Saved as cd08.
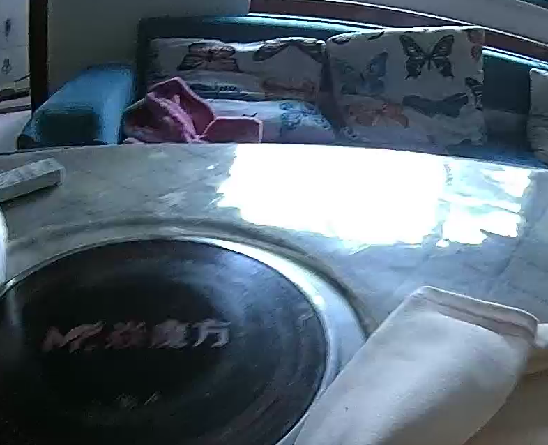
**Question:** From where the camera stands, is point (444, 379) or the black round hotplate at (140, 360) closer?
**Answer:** point (444, 379)

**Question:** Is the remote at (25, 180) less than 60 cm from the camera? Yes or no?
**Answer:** yes

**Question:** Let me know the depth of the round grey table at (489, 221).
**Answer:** 46 cm

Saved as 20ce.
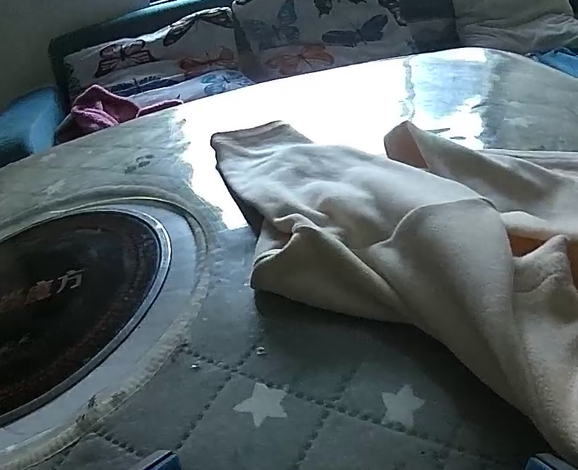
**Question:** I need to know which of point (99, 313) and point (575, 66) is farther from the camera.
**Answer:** point (575, 66)

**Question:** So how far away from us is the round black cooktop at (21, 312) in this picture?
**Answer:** 32 cm

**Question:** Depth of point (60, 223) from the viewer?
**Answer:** 42 cm

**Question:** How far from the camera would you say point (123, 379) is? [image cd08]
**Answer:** 26 cm

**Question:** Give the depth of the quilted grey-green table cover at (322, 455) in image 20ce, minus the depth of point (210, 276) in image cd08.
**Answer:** -15 cm

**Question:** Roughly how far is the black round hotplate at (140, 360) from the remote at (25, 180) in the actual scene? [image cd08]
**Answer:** 27 cm

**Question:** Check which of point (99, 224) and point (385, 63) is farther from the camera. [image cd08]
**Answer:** point (385, 63)

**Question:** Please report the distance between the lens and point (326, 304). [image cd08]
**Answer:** 33 cm

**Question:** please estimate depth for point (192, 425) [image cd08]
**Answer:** 23 cm

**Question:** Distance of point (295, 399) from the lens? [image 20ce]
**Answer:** 22 cm

